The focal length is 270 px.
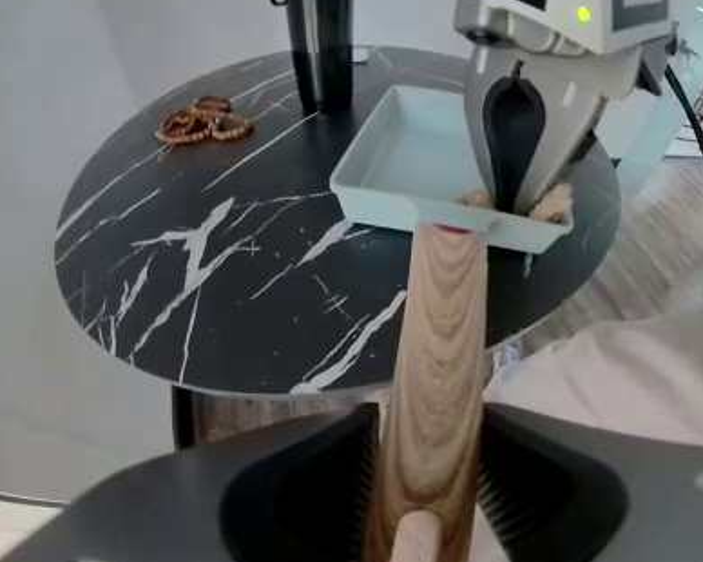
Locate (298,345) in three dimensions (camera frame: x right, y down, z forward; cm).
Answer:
(-3.0, 3.5, 15.3)

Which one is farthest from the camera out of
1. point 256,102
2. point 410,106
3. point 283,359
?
point 256,102

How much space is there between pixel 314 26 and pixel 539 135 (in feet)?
0.90

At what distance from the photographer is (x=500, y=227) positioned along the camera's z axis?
149mm

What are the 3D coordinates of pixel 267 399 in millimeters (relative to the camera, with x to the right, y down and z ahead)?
(-46, 62, 141)

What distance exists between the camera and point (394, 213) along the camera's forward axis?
0.17 metres

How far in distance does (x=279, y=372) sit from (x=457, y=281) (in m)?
0.10

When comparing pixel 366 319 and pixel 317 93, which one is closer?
pixel 366 319

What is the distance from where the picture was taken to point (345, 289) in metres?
0.17

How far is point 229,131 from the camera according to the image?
29.7 centimetres

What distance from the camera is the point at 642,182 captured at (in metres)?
1.20

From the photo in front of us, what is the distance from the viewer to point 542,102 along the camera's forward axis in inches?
4.10

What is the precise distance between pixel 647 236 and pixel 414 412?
1959mm

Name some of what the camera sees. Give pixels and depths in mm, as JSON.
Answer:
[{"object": "wooden handle", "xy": [439, 334], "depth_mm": 96}]

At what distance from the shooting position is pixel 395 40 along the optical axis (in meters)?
0.69

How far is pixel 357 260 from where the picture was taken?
18.1cm

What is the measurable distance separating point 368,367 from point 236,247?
0.424 feet
